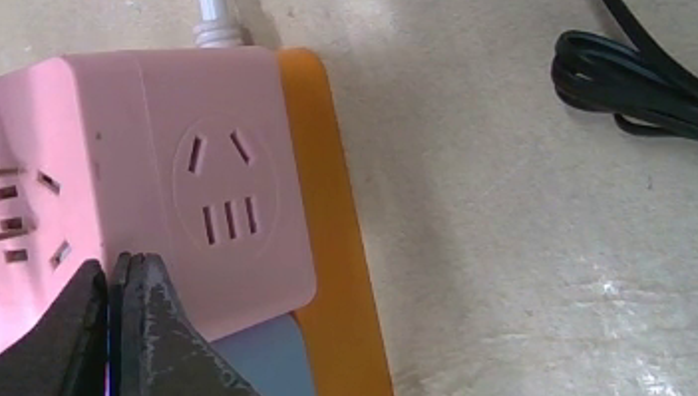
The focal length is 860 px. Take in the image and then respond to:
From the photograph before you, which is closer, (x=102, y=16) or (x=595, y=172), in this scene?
(x=595, y=172)

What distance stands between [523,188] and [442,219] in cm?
2.2

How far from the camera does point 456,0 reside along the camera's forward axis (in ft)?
0.655

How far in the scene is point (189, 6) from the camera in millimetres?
244

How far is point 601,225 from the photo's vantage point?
7.59 inches

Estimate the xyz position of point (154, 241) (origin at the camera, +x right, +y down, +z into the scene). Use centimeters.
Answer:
(-3.6, 0.8, 15.6)

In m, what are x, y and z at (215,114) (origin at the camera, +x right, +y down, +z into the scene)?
(-0.027, -0.017, 0.172)

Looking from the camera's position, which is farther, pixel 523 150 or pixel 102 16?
pixel 102 16

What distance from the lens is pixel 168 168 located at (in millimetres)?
160

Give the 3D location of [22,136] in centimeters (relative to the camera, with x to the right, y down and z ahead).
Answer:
(-6.2, -1.1, 15.4)

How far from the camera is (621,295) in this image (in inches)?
7.62

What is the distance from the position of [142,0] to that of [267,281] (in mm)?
116

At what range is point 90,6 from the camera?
268mm

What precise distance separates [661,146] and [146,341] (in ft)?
0.396

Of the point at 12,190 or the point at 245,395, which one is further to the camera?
the point at 12,190

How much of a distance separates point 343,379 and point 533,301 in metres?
0.047

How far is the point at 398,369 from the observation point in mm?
228

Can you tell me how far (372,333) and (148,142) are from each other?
0.299 ft

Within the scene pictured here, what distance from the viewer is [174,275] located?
0.523ft

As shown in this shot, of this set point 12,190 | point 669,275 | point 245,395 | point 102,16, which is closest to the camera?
point 245,395

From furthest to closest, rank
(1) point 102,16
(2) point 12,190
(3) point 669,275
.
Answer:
(1) point 102,16 → (3) point 669,275 → (2) point 12,190

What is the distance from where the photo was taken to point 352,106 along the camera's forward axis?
0.722 ft

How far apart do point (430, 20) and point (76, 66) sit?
91 mm
